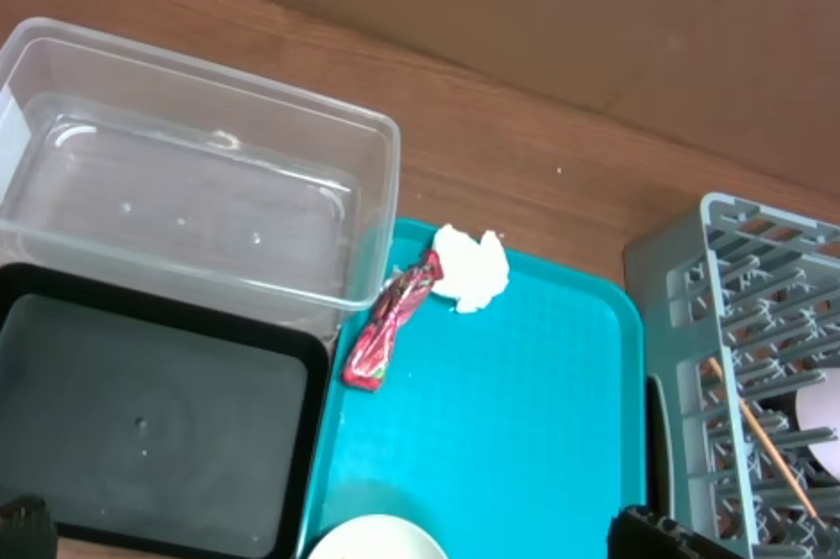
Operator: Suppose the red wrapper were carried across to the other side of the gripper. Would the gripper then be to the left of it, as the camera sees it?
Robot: No.
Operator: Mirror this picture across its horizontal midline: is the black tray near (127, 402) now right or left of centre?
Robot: Left.
